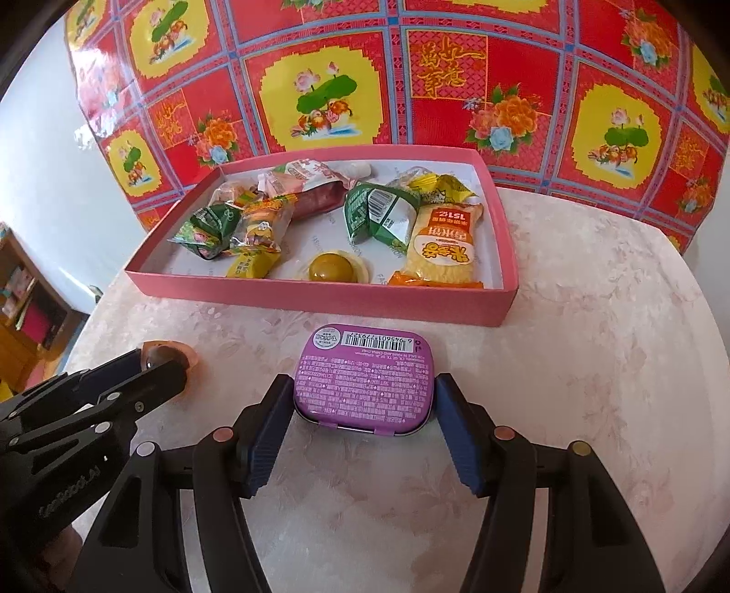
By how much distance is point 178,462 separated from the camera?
2.40 inches

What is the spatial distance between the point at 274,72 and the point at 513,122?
21.6 centimetres

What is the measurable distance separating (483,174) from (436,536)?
0.765ft

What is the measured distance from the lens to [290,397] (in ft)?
0.356

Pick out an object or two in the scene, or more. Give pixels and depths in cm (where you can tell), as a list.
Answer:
- jelly cup (169, 353): 12.7 cm
- shelf (22, 292)

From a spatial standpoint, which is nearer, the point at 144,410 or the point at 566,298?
the point at 144,410

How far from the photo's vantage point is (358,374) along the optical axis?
0.364ft

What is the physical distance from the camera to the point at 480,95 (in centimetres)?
17.1

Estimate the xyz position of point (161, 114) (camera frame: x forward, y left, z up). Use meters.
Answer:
(0.198, 0.234, 0.218)

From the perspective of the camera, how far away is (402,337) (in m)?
0.122

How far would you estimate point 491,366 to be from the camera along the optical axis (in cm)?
12.8

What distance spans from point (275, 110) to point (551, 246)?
10.54 inches

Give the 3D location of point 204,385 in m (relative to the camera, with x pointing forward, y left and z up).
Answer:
(0.136, 0.092, -0.046)

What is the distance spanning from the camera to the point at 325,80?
7.17 inches

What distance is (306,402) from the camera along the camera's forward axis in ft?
0.343

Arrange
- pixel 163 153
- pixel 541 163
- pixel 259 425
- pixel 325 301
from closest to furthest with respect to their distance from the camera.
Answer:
pixel 259 425 → pixel 325 301 → pixel 541 163 → pixel 163 153

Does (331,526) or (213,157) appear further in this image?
(213,157)

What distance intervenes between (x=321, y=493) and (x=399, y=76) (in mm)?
283
